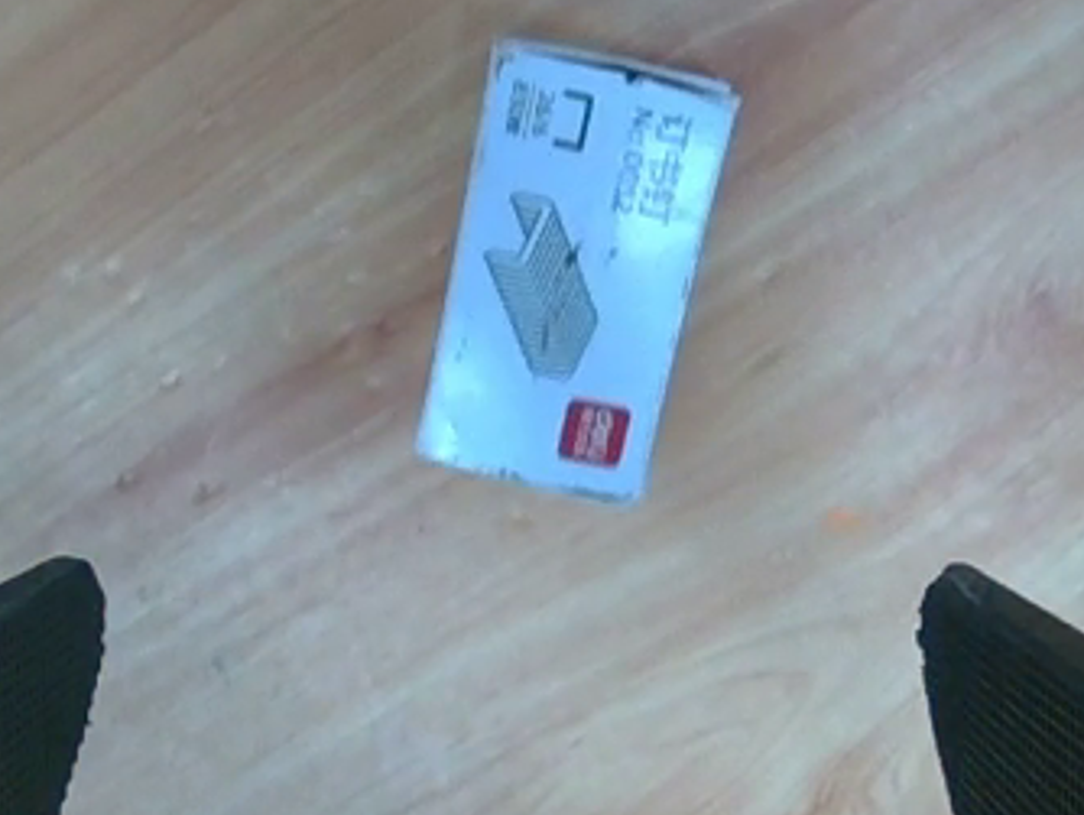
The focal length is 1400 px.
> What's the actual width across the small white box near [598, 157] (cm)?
3
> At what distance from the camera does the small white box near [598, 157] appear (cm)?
17
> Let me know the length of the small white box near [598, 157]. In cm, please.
6
